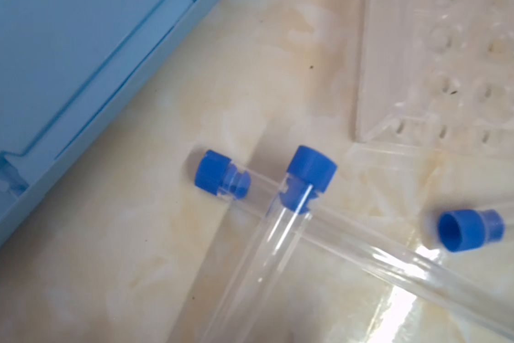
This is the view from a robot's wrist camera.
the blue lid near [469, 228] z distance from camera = 11.9 cm
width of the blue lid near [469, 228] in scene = 1.4 cm
